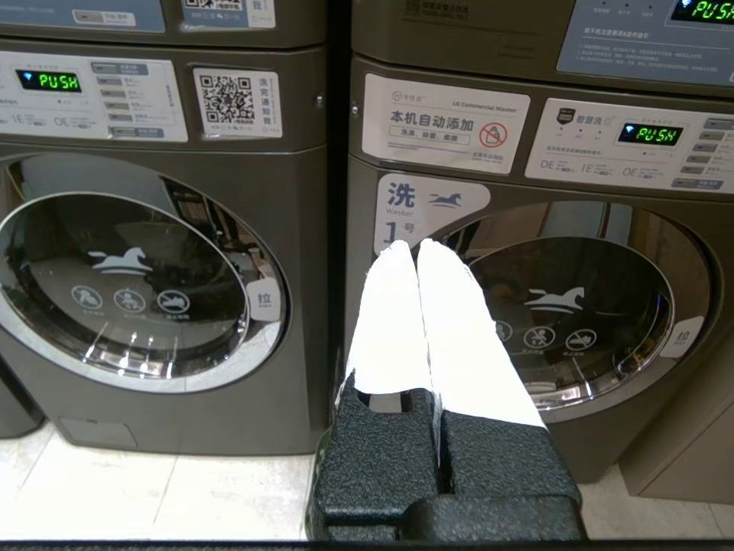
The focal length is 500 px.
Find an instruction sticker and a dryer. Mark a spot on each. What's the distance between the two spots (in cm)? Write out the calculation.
Instruction sticker: pixel (435, 125), depth ≈ 61.3 cm
Dryer: pixel (625, 196), depth ≈ 65.8 cm
Gap in the image plane ≈ 26.9 cm
Depth gap = 65.8 - 61.3 = 4.5 cm
Distance = sqrt(gap in the image plane^2 + depth gap^2) = sqrt(26.9^2 + 4.5^2) = 27.3 cm
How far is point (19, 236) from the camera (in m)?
0.78
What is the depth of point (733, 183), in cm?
64.5
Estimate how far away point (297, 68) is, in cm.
60.0
